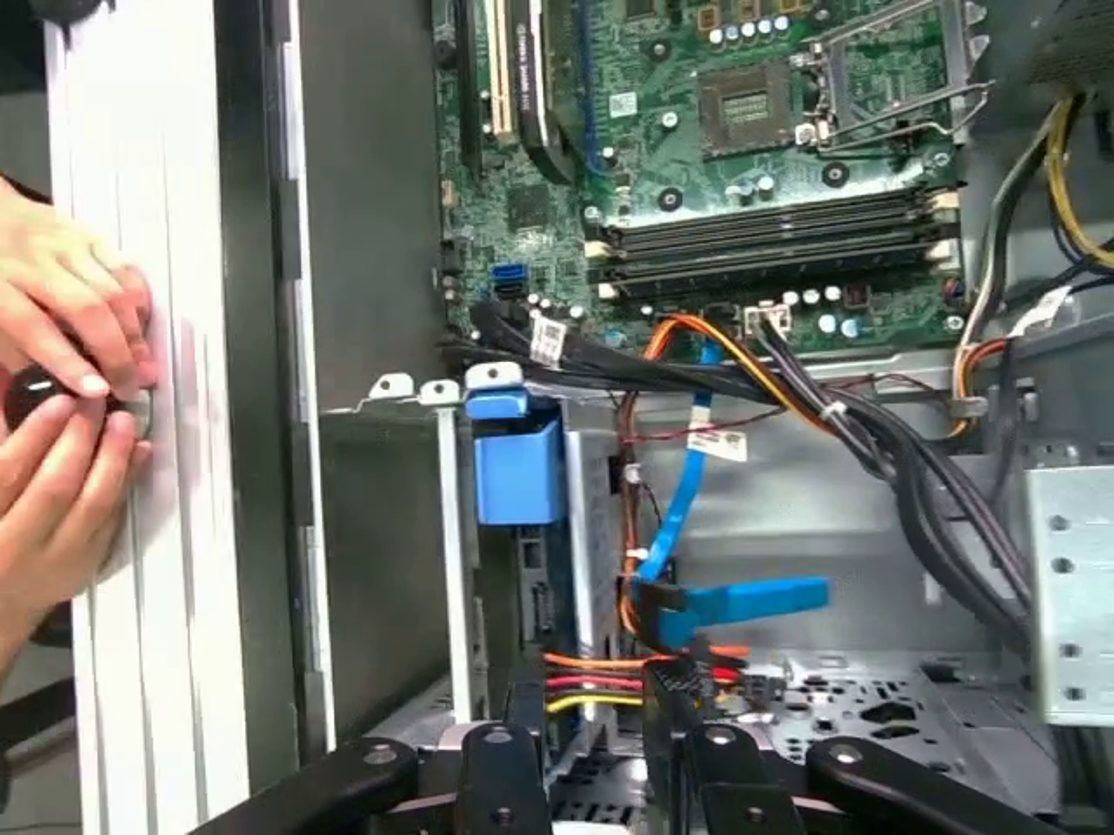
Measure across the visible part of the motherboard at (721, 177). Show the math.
True span ~ 24.7 cm
Edges: (442, 177), (958, 177)
Apparent span = 958 - 442 = 516 px
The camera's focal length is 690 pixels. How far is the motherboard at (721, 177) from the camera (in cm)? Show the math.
Depth = focal length * true span / apparent span = 690 * 24.7 / 516 = 33.0 cm
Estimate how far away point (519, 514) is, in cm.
20.5
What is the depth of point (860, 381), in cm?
31.7
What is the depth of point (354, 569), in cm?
26.1
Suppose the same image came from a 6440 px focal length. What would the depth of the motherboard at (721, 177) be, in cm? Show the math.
Depth = focal length * true span / apparent span = 6440 * 24.7 / 516 = 308.3 cm
